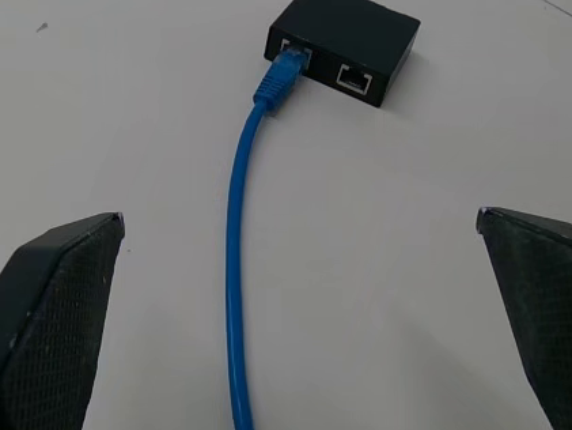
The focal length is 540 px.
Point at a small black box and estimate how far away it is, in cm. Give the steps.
Location: (356, 40)
Endpoints: (282, 13), (401, 65)
Apparent size = √((401 − 282)² + (65 − 13)²) = 130 px
True size ≈ 5.5 cm
Distance = focal length × true size / apparent size = 540 × 5.5 / 130 = 22.8 cm
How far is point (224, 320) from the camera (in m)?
0.16
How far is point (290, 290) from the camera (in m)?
0.17
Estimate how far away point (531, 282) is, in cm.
8.5
